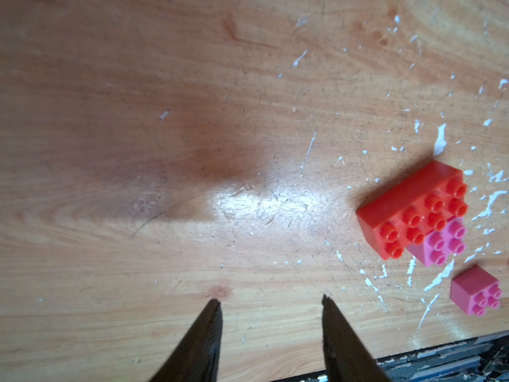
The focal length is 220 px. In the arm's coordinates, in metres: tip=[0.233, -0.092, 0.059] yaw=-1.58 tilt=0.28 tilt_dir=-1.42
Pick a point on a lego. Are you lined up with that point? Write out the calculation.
Lego: pixel (475, 289)
Going straight down, the gripper lands at: (248, 242)
Offset right in the image ≈ 0.208 m
Offset up in the image ≈ -0.080 m
Image right, in the arm's axes = (cos(yaw), sin(yaw)) = (cos(-1.58), sin(-1.58)) = (-0.009, -1.000)
Image up, in the arm's axes = (-sin(yaw), cos(yaw)) = (1.000, -0.009)
Move = offset right * image right + offset up * image up = 0.208 * (-0.009, -1.000) + (-0.080) * (1.000, -0.009) = (-0.082, -0.207) m
New position = tip + move = (0.233, -0.092) + (-0.082, -0.207) = (0.151, -0.299) m
Length of the move = sqrt((-0.082)^2 + (-0.207)^2) = 0.223 m
Lined up (within 0.02 m)? 0.223 >= 0.02, so no
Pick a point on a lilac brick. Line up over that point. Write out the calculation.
Lilac brick: pixel (443, 243)
Going straight down, the gripper lands at: (248, 242)
Offset right in the image ≈ 0.129 m
Offset up in the image ≈ -0.008 m
Image right, in the arm's axes = (cos(yaw), sin(yaw)) = (cos(-1.58), sin(-1.58)) = (-0.009, -1.000)
Image up, in the arm's axes = (-sin(yaw), cos(yaw)) = (1.000, -0.009)
Move = offset right * image right + offset up * image up = 0.129 * (-0.009, -1.000) + (-0.008) * (1.000, -0.009) = (-0.009, -0.129) m
New position = tip + move = (0.233, -0.092) + (-0.009, -0.129) = (0.224, -0.221) m
Length of the move = sqrt((-0.009)^2 + (-0.129)^2) = 0.129 m
Already lined up (within 0.02 m)? 0.129 >= 0.02, so no
